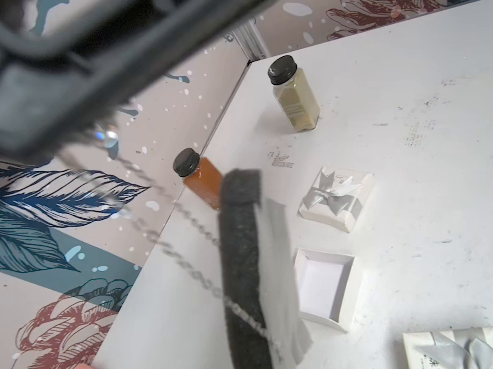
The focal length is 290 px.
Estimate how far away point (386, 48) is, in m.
0.48
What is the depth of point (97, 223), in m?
0.51
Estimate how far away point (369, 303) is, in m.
0.31
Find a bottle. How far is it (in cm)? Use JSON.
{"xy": [292, 92], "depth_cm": 42.7}
